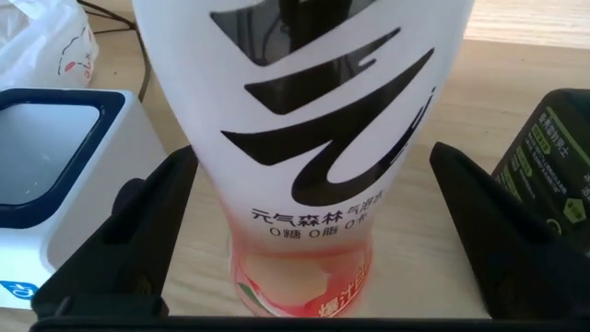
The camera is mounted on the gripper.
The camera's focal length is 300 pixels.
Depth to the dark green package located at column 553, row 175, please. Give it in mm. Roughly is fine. 113
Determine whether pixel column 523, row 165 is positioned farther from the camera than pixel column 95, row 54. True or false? False.
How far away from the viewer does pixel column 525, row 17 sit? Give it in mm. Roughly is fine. 313
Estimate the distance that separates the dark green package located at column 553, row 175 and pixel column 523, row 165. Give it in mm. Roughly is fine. 18
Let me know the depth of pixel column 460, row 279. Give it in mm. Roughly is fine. 147
